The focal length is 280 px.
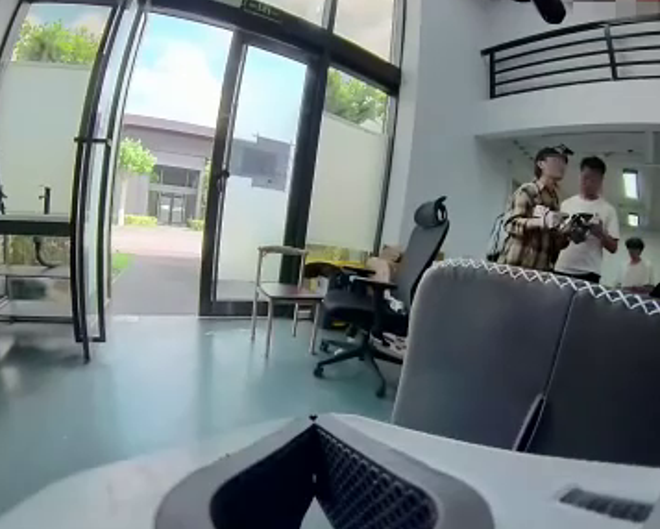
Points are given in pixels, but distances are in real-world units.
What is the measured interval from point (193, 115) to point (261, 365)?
74.43 inches

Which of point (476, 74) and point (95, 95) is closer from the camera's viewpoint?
point (95, 95)

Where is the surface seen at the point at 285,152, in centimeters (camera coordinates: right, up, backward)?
(-36.4, 95.1, -226.0)

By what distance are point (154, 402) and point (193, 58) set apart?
2381mm

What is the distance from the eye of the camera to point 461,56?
2.767 m

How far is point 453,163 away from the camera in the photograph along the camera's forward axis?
2925 millimetres

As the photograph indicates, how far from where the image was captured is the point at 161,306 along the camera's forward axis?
198.2cm

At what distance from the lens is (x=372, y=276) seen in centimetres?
236.7

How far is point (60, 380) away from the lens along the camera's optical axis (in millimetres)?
934

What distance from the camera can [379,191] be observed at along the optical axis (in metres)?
2.861

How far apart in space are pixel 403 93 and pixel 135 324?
10.684 feet

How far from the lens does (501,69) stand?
2838 millimetres

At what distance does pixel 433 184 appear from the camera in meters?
2.809

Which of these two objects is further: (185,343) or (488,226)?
(488,226)

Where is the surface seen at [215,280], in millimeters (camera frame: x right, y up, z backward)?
(-916, -121, -2115)

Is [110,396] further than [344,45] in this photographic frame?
No

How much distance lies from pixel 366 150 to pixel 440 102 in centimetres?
101.5

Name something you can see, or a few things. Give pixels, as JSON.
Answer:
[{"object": "glass doors", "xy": [211, 178]}]
